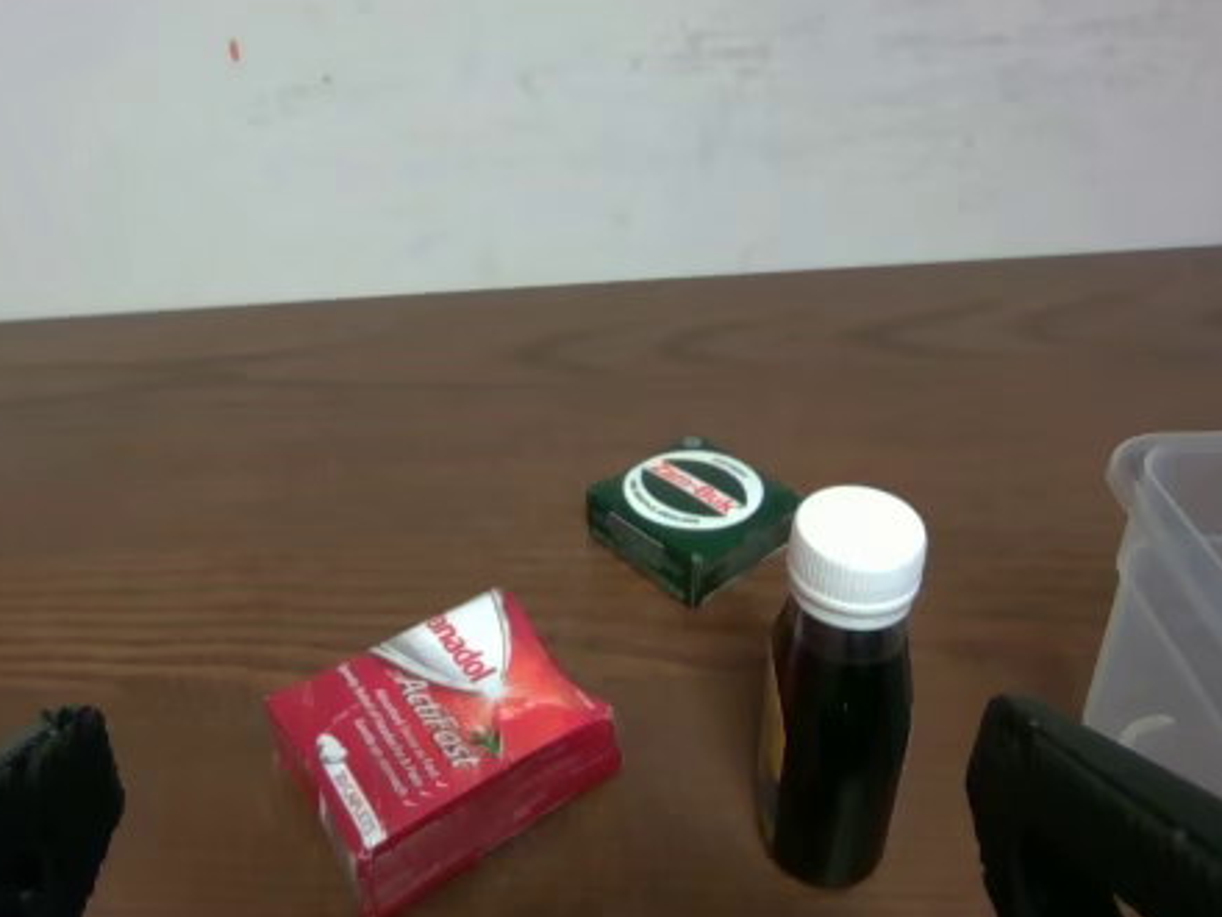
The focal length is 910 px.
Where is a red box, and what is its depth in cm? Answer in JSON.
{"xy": [442, 734], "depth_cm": 26.3}
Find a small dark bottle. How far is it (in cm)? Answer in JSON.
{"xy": [837, 643], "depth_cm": 21.0}
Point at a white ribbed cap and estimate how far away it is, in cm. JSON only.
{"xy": [856, 554], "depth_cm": 20.2}
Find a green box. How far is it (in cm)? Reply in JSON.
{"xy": [690, 512], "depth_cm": 35.7}
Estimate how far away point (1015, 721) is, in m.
0.087
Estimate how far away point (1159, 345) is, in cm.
48.5
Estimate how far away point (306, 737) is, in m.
0.267
